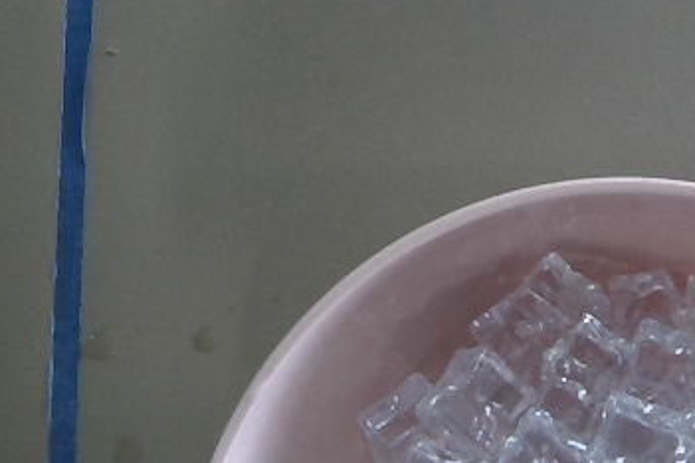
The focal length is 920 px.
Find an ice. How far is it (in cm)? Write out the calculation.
Pixel: (389, 424)
Edges: (370, 448), (430, 388)
Span in the image = √((430 − 370)² + (448 − 388)²) = 85 px
True span ≈ 2.5 cm
Depth = focal length × true span / span in the image = 920 × 2.5 / 85 = 27.1 cm
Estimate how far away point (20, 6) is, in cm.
33.0
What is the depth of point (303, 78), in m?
0.32
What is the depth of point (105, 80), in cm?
32.5
